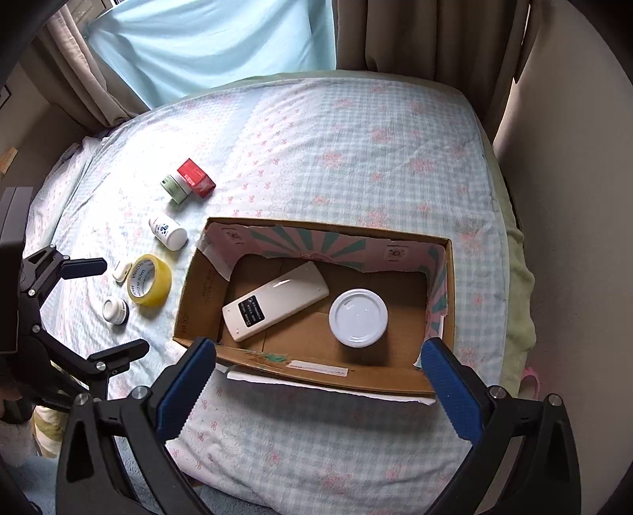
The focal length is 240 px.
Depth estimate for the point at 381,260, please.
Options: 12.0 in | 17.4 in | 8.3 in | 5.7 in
12.0 in
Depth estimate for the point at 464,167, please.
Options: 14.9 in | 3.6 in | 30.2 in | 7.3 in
14.9 in
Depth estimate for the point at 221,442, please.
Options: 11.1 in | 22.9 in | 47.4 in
11.1 in
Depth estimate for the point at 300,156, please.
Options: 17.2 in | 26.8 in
17.2 in
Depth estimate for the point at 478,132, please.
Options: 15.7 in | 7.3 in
15.7 in
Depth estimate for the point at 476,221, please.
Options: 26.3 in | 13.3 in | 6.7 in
13.3 in
